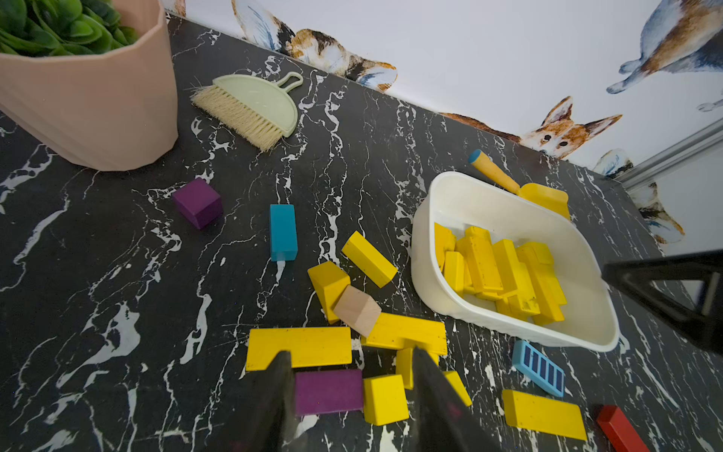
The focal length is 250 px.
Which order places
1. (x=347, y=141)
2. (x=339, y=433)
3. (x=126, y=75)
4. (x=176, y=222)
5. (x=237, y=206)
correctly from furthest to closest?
(x=347, y=141) → (x=237, y=206) → (x=176, y=222) → (x=339, y=433) → (x=126, y=75)

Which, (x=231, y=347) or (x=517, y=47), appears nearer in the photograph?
(x=231, y=347)

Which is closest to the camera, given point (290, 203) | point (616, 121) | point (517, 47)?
point (290, 203)

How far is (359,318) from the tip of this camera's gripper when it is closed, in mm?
132

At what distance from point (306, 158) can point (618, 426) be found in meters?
0.465

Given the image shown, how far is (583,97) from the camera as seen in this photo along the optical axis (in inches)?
19.08

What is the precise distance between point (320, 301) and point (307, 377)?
0.065 m

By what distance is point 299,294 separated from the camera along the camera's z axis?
0.255 m

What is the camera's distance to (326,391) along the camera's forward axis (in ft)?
0.691

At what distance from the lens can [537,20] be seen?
0.398 meters

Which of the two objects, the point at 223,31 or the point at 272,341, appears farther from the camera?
the point at 223,31

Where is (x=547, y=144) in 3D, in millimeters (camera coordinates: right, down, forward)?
(438, -159, 571)

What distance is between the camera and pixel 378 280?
278 millimetres

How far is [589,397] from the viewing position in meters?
0.305

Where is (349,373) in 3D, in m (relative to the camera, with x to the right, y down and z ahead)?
(-0.004, 0.126, 0.222)

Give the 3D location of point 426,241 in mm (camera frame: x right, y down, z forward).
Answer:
(75, 21, 262)

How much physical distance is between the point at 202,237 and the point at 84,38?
0.158 m

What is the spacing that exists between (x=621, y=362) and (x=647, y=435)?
0.244ft

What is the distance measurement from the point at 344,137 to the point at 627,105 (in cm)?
56.6

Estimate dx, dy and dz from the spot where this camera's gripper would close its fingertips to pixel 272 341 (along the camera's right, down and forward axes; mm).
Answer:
(-70, 46, 120)

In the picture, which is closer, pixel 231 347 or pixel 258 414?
pixel 258 414

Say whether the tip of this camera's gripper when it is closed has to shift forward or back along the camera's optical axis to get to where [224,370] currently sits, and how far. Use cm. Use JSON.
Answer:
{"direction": "forward", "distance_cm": 11.4}

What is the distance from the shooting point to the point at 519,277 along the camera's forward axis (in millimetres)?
302

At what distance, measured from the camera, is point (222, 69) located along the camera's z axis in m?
0.363

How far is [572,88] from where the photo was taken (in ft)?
1.551

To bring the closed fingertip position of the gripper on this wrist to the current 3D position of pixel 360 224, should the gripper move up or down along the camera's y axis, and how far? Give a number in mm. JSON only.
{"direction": "up", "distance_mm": 45}

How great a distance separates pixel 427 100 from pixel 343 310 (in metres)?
0.438
